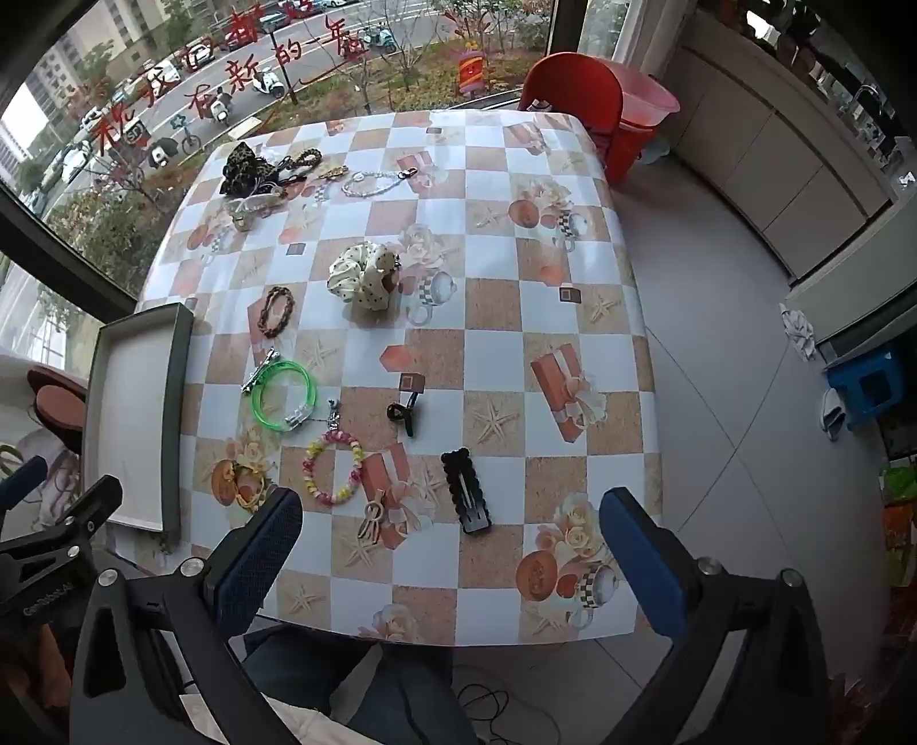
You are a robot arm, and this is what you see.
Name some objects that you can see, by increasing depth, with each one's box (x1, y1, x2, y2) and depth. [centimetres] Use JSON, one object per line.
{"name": "black hair clip", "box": [441, 448, 492, 534], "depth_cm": 32.7}
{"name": "colorful beaded bracelet", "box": [303, 429, 365, 505], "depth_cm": 34.4}
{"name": "green bracelet", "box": [251, 360, 316, 432], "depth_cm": 35.1}
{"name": "small black claw clip", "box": [386, 392, 419, 437], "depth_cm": 35.4}
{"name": "white fabric scrunchie", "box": [327, 241, 397, 311], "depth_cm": 35.6}

